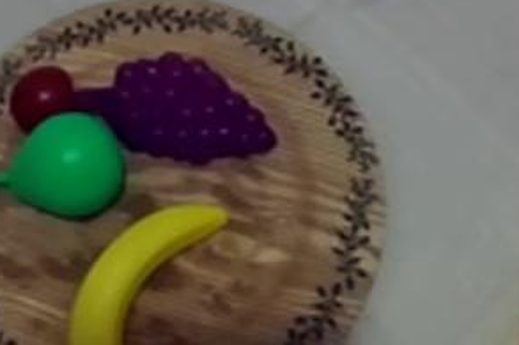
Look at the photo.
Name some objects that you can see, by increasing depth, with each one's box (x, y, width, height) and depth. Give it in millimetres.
- red toy cherry: [11, 67, 65, 66], 408 mm
- purple toy grapes: [80, 53, 196, 112], 412 mm

